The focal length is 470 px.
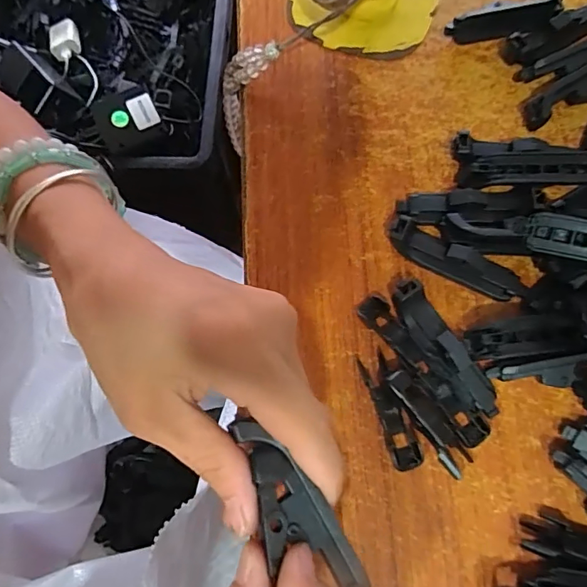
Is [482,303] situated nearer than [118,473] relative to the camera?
Yes

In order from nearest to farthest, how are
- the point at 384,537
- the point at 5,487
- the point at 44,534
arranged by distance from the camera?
1. the point at 384,537
2. the point at 5,487
3. the point at 44,534

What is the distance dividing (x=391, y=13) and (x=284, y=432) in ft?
0.899

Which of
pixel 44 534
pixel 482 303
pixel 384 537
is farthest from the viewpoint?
pixel 44 534

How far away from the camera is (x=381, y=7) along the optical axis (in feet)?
0.984

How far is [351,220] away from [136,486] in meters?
0.312

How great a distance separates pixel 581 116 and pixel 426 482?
0.767ft

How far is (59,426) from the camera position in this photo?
0.313 metres

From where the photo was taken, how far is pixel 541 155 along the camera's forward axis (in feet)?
0.842

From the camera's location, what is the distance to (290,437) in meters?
0.151

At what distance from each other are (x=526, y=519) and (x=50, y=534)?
13.94 inches

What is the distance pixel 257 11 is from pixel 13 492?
12.88 inches

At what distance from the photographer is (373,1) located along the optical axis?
298 mm

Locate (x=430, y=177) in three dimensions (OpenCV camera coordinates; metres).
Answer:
(0.078, -0.066, 0.270)

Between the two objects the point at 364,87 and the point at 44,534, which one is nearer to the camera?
the point at 364,87

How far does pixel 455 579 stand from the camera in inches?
8.12

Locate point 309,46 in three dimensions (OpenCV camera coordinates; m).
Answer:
(0.011, -0.154, 0.301)

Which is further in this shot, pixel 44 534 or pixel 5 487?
pixel 44 534

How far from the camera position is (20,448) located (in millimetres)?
295

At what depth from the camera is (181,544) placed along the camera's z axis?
271 millimetres

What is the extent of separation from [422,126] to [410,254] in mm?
85

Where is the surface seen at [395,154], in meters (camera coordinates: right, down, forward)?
(0.060, -0.081, 0.276)

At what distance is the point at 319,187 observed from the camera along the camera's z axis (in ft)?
0.887
